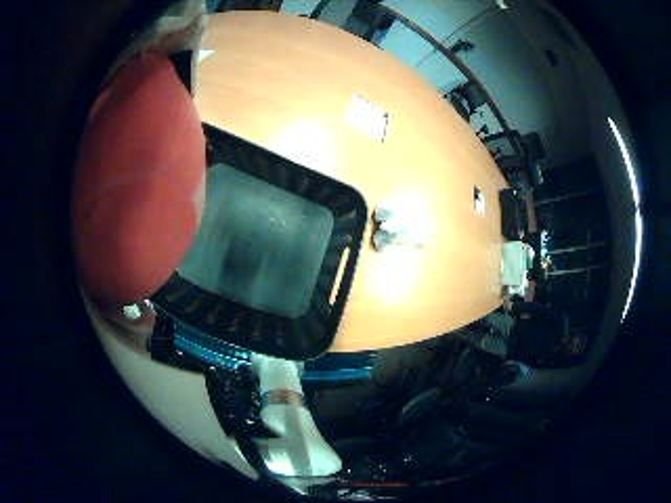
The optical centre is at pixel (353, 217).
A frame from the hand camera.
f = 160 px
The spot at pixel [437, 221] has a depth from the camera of 55.4 cm.
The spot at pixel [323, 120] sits 41.6 cm from the camera.
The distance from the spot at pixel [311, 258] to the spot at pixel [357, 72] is 74.1 cm.
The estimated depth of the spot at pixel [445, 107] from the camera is 82.8 cm.
